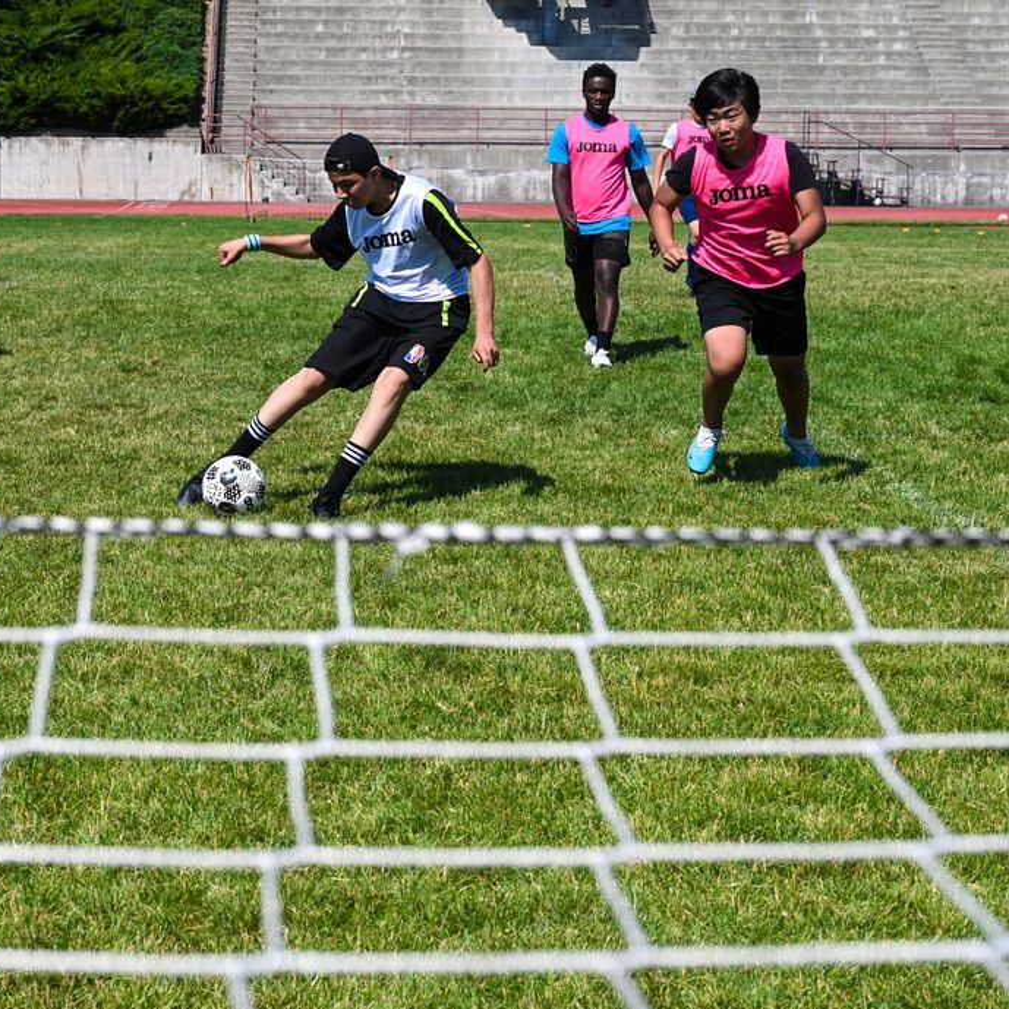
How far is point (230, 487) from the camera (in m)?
7.047
